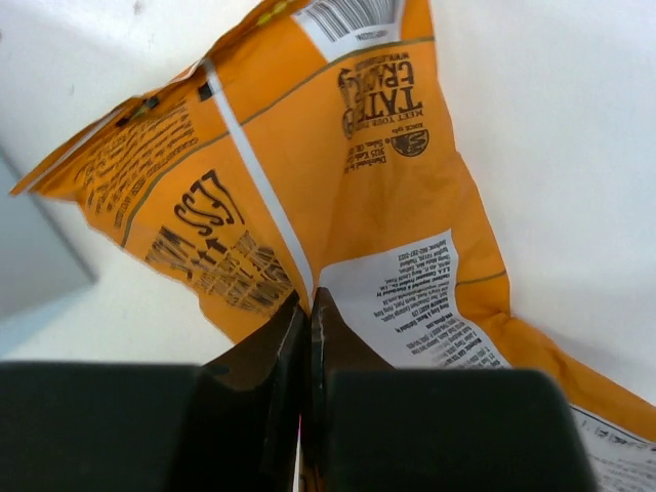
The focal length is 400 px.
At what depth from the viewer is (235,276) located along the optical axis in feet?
0.490

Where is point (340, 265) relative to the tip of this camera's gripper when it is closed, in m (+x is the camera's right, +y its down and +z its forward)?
(0.011, -0.011, 0.012)

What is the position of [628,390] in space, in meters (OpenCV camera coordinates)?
(0.146, 0.067, 0.193)

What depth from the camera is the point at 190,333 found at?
0.697 feet

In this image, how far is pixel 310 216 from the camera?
0.139 metres

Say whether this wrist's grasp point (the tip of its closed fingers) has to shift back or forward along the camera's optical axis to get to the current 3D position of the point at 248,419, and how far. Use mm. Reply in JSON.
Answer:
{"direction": "back", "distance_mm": 101}

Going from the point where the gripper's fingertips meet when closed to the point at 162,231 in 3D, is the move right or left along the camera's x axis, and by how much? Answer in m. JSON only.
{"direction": "left", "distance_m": 0.054}

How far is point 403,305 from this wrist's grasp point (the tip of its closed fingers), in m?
0.047

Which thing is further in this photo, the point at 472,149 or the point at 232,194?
the point at 472,149

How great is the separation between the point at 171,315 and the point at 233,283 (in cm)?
7.9

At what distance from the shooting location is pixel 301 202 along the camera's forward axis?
0.138 metres

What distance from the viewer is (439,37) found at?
171mm

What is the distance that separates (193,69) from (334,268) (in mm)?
94

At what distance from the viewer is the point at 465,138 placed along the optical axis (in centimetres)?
17.8

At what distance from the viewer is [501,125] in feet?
0.576

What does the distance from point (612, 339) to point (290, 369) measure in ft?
0.593

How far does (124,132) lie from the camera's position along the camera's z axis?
15.5 cm

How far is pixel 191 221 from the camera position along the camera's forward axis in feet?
0.464

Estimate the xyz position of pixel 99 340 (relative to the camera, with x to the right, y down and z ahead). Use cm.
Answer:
(-12.6, 4.9, 22.0)

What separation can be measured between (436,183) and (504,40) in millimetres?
68

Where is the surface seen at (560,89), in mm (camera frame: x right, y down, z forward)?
(99, -70, 170)

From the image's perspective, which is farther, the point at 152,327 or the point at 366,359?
the point at 152,327

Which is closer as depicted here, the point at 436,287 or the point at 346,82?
the point at 346,82

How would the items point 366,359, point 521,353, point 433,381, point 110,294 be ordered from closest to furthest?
point 433,381 < point 366,359 < point 521,353 < point 110,294

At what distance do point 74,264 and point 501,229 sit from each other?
214 millimetres

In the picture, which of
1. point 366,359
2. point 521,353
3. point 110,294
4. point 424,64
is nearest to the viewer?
point 366,359

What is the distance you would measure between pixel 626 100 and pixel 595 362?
120 mm
